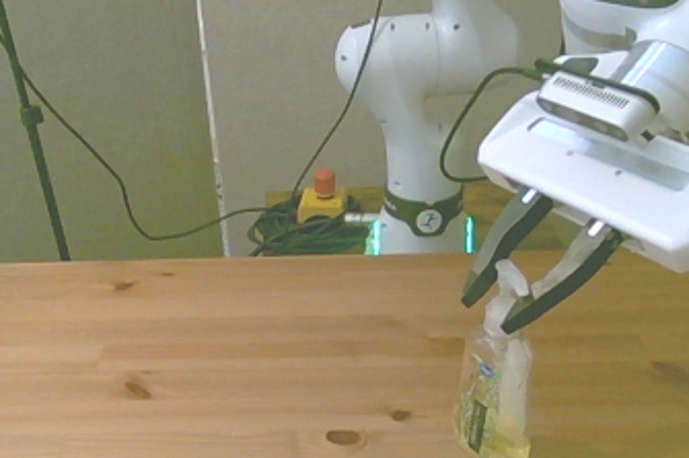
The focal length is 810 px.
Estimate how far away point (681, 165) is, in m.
0.541
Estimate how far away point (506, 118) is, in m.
0.645
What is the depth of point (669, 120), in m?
0.551
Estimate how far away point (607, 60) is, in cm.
59.4
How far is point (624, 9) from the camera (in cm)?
58.4
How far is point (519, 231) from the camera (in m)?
0.603
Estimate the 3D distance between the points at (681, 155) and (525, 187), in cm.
11.3
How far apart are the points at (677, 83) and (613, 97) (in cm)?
4.2
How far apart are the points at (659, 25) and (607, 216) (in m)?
0.147
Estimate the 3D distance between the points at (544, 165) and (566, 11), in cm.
12.8
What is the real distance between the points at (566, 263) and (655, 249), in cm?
5.8
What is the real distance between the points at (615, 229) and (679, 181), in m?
0.050
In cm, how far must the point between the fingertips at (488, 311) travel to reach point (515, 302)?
2.8
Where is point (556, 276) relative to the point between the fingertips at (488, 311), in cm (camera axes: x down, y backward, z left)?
-2.4, 3.3, -4.0
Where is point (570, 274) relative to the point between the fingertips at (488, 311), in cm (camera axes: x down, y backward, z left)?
-2.6, 2.8, -5.2
